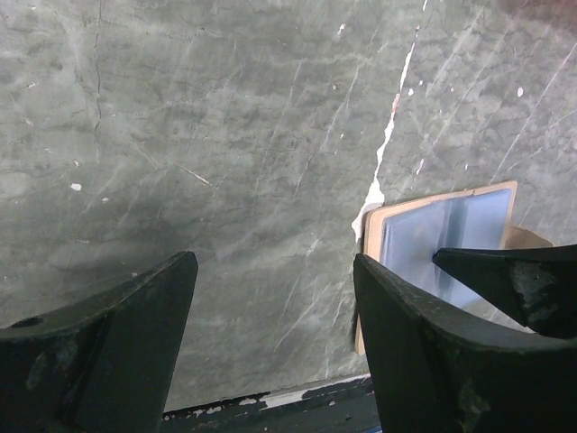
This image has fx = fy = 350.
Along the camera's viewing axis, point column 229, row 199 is 166 mm out.
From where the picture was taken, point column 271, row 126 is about 165 mm away.
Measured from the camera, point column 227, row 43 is 143 mm away.
